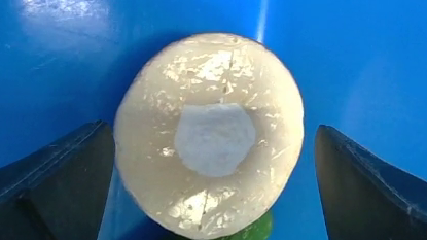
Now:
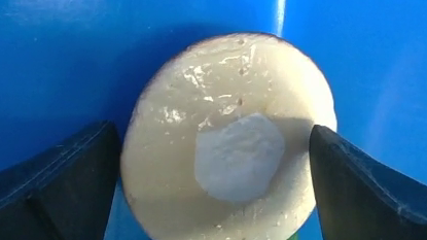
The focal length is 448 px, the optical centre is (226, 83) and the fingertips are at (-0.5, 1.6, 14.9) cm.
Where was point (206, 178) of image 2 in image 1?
[188, 155]
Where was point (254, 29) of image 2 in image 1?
[235, 33]
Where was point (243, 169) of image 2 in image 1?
[220, 149]
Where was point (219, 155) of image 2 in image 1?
[200, 135]
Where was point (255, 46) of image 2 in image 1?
[233, 45]
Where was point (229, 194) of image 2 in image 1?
[208, 170]
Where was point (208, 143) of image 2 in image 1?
[190, 122]
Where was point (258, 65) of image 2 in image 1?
[235, 61]
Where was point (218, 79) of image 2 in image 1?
[200, 71]
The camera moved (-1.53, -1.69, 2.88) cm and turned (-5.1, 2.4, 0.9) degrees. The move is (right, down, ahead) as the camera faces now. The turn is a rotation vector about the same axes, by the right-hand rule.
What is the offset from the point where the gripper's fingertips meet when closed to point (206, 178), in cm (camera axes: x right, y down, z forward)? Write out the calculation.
Same point in image 1: (188, 155)
Lens distortion: small
Corrected for the turn = (188, 155) rotated by (5.1, -2.4, -0.9) degrees = (170, 116)
Parallax in y = 116 - 178 = -62 px
Pixels from centre = 116 - 83 = 33 px
Depth = (focal length · move down - pixels from centre · move ahead) / parallax = (448 · (-1.69) - 33 · 2.88) / (-62) = (-757.12 - 95.04) / (-62) = -852.16 / (-62) = 13.7 cm
Right of the camera = (x - centre x) · depth / focal length = (206 - 226) · 13.7 / 448 = -0.6 cm
Down from the camera = (y - centre y) · depth / focal length = (178 - 83) · 13.7 / 448 = 2.9 cm
From the fingertips = (right, down, depth) - fingertips = (-0.6, 2.9, 13.7) - (-0.5, 1.6, 14.9) = (-0.1, 1.3, -1.2) cm
If I closed now, would that point be between the fingertips? yes
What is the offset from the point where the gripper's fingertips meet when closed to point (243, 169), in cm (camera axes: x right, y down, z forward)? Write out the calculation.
Same point in image 1: (220, 149)
Lens distortion: small
Corrected for the turn = (220, 149) rotated by (5.1, -2.4, -0.9) degrees = (202, 109)
Parallax in y = 109 - 169 = -60 px
Pixels from centre = 109 - 83 = 26 px
Depth = (focal length · move down - pixels from centre · move ahead) / parallax = (448 · (-1.69) - 26 · 2.88) / (-60) = (-757.12 - 74.88) / (-60) = -832 / (-60) = 13.9 cm
Right of the camera = (x - centre x) · depth / focal length = (243 - 226) · 13.9 / 448 = 0.5 cm
Down from the camera = (y - centre y) · depth / focal length = (169 - 83) · 13.9 / 448 = 2.7 cm
From the fingertips = (right, down, depth) - fingertips = (0.5, 2.7, 13.9) - (-0.5, 1.6, 14.9) = (1.0, 1.1, -1.0) cm
If I closed now, would that point be between the fingertips? yes
